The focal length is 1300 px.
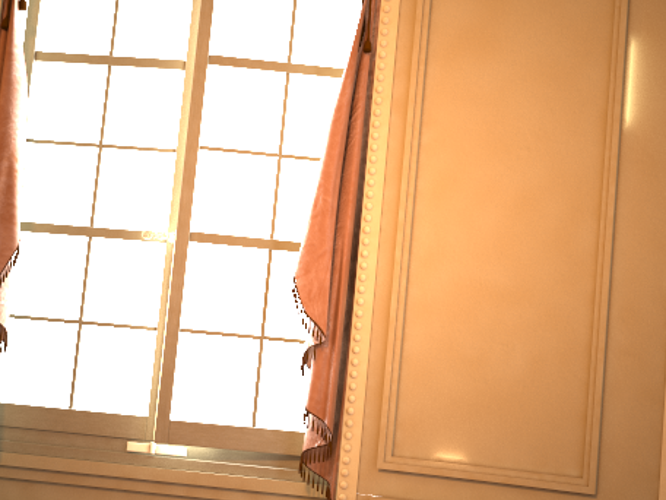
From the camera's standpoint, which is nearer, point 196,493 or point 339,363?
point 339,363

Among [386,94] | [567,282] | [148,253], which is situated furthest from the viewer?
[148,253]

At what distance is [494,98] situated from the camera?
161 inches

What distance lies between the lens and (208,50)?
4485 mm

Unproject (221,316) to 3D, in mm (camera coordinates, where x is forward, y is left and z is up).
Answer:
(4412, 380, -226)

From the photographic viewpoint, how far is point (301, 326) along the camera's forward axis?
14.5ft

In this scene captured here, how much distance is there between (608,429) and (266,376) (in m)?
1.21

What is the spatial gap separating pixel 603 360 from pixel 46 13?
236 cm

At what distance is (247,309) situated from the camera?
442cm

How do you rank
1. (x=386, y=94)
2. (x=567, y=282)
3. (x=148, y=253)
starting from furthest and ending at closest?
1. (x=148, y=253)
2. (x=386, y=94)
3. (x=567, y=282)

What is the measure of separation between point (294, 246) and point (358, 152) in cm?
44

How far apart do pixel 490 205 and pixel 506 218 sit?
0.07 m

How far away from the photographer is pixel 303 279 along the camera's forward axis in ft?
13.6

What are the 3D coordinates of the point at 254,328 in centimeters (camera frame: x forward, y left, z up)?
(442, 27, -27)

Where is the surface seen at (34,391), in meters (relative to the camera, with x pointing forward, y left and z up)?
(4.54, 1.05, -0.49)

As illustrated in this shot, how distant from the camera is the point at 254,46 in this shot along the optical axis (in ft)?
14.8

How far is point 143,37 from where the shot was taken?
4647 mm

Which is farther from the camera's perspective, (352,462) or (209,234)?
(209,234)

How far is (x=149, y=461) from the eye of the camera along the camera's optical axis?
14.6 ft

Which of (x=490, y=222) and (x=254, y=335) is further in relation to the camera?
(x=254, y=335)

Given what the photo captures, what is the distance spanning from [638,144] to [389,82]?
86cm

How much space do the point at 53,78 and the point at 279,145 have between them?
884mm

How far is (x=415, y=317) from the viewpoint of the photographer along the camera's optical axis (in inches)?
162
